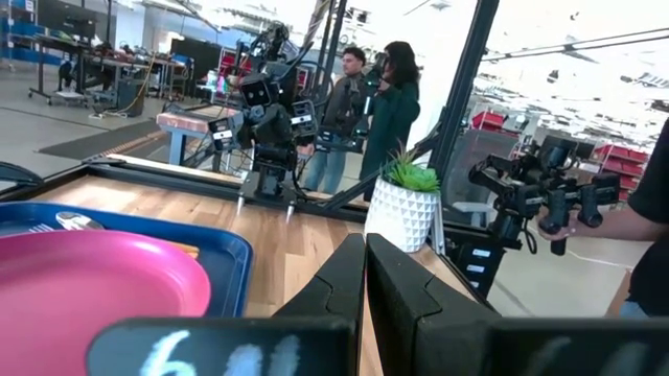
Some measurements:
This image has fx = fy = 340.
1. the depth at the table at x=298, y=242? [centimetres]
61.0 centimetres
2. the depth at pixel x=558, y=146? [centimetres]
77.0 centimetres
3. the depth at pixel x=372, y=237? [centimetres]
10.4 centimetres
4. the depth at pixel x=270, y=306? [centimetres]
41.7 centimetres
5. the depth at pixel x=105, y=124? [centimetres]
415.3 centimetres
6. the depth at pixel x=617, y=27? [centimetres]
332.3 centimetres
